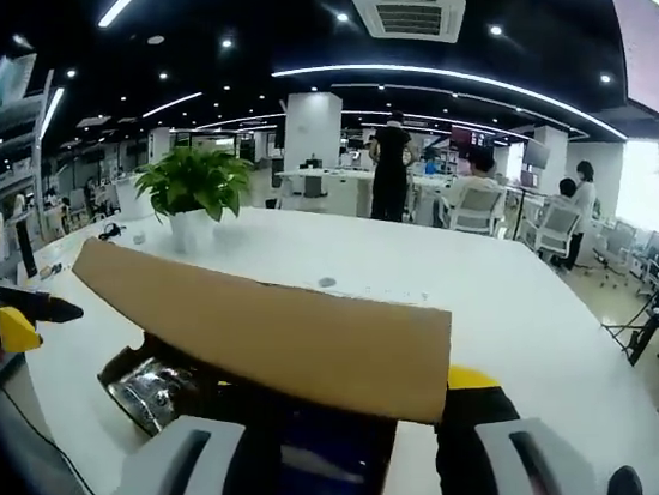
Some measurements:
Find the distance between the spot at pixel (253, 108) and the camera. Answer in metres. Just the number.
5.39
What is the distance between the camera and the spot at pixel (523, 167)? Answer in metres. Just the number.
2.52
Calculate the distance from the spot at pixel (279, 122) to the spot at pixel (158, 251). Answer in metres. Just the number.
5.67
